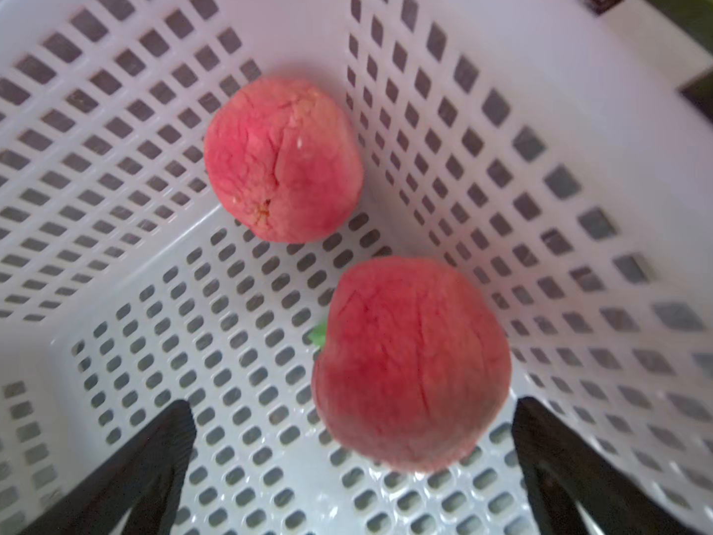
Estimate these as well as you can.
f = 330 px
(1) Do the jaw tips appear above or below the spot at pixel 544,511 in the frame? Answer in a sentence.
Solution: The jaw tips appear above the spot at pixel 544,511 in the frame.
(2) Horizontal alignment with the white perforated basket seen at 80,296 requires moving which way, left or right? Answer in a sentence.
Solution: The white perforated basket seen at 80,296 lies to the gripper's left.
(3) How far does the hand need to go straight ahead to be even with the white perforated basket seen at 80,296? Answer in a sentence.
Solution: The approach depth from the fingertips to the white perforated basket seen at 80,296 is about 8 cm.
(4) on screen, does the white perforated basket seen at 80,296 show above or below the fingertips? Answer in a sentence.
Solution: The white perforated basket seen at 80,296 appears above the fingertips in the photo.
